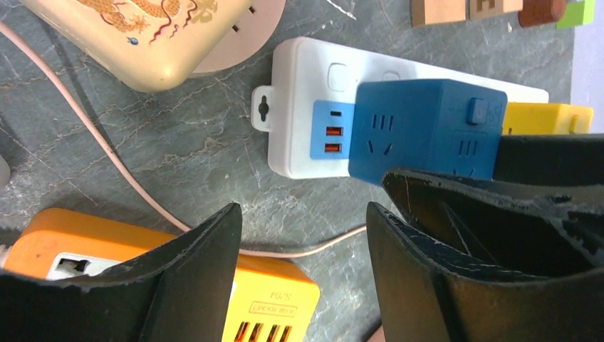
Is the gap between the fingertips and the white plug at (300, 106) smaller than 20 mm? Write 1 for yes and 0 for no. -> 0
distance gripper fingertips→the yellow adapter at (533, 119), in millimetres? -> 179
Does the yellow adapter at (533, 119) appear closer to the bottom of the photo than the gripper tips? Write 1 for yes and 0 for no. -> 0
